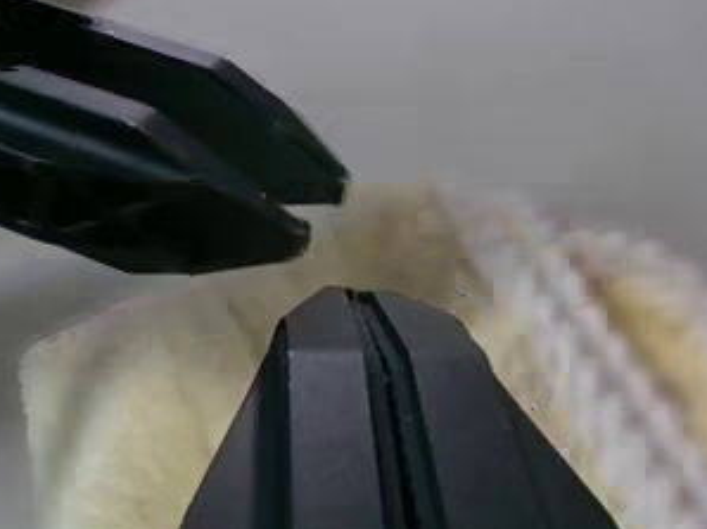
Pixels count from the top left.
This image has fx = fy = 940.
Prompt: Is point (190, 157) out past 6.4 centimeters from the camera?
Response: yep

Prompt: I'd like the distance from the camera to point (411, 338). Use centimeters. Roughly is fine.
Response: It's roughly 8 centimeters from the lens.

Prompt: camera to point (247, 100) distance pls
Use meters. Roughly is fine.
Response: Point (247, 100) sits about 0.16 meters away.

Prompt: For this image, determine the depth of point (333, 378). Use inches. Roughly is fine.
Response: I'd say 3 inches.

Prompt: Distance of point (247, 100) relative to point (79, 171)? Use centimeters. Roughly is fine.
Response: roughly 4 centimeters

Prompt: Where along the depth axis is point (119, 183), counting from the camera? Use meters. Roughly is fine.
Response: Roughly 0.13 meters.

